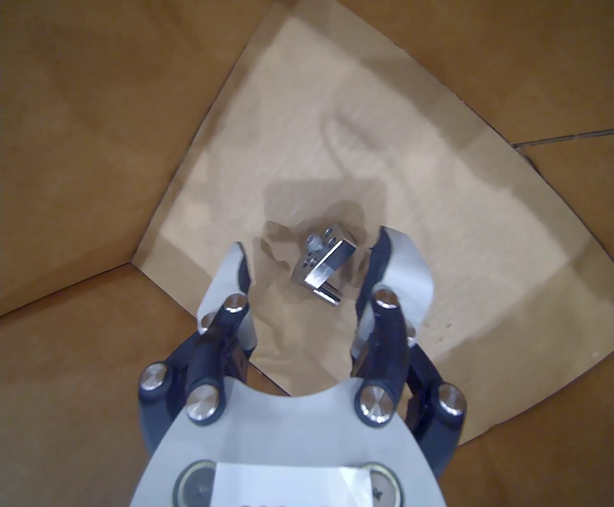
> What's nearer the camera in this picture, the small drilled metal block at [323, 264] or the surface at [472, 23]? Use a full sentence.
Of the small drilled metal block at [323, 264] and the surface at [472, 23], the camera is closer to the surface at [472, 23].
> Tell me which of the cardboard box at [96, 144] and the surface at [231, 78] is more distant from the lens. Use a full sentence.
As for the cardboard box at [96, 144] and the surface at [231, 78], the farther away is the surface at [231, 78].
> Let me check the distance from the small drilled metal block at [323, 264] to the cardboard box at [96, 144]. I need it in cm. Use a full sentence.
A string stretched from the small drilled metal block at [323, 264] to the cardboard box at [96, 144] would measure 11.6cm.
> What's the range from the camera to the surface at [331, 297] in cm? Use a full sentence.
The surface at [331, 297] has a depth from the camera of 14.1cm.
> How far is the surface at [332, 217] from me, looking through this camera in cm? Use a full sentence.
Relative to the camera, the surface at [332, 217] sits at a depth of 13.5cm.
